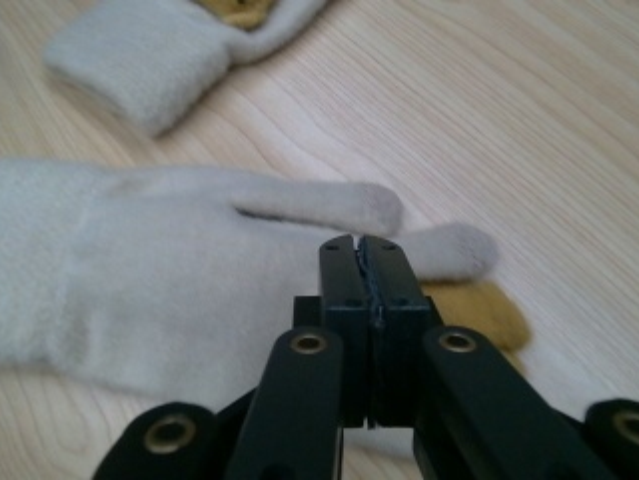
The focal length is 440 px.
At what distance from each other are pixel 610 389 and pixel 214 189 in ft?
0.506

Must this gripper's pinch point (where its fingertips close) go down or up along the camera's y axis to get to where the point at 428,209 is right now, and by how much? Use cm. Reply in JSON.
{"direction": "up", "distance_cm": 1.9}

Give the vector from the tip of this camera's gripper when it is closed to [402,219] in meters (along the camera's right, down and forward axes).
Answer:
(0.023, -0.015, 0.057)

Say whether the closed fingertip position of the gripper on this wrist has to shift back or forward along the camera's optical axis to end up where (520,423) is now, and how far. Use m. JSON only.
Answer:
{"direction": "back", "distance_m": 0.060}

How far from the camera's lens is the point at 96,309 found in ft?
0.461

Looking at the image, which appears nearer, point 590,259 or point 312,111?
point 590,259

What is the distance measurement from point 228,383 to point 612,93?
19.9 cm

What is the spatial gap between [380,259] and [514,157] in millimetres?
117

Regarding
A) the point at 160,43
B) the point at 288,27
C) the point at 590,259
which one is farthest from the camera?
the point at 288,27

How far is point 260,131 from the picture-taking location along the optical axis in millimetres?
186

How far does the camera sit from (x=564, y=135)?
0.599 feet

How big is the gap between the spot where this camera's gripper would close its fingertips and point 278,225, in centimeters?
5.0

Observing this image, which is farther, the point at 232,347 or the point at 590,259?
the point at 590,259

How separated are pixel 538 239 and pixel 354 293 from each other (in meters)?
0.115

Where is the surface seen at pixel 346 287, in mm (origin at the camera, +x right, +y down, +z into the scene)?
(5, 9, 83)

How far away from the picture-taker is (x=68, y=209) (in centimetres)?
15.4

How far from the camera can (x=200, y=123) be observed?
0.189 metres

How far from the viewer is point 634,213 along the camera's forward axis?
16.8 centimetres

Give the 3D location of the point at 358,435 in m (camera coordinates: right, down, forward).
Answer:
(0.011, 0.057, 0.127)

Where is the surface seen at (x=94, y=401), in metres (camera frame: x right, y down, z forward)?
(-0.075, 0.054, 0.145)

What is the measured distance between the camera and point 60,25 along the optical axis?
0.703 feet

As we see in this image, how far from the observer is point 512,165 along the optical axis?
17.8 cm

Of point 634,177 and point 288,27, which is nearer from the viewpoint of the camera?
point 634,177

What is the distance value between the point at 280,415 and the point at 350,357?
2.4 cm

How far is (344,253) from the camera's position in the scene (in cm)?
9.7

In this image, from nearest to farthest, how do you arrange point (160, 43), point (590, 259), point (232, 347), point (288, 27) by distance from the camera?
point (232, 347)
point (590, 259)
point (160, 43)
point (288, 27)

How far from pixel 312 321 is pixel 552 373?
0.351 feet
